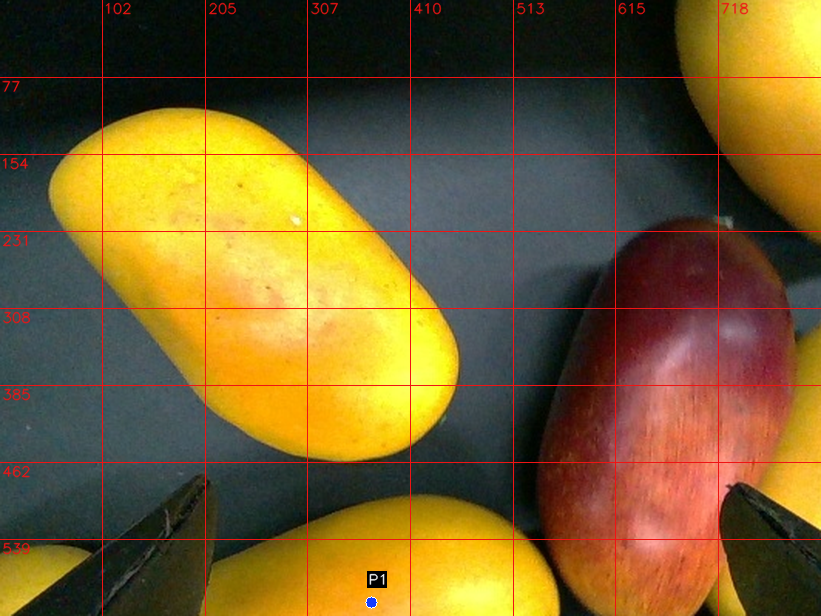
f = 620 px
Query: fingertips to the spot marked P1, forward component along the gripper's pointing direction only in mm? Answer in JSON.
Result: {"answer_mm": 26}
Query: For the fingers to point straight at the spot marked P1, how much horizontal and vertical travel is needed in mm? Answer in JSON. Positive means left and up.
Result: {"left_mm": 19, "up_mm": -57}
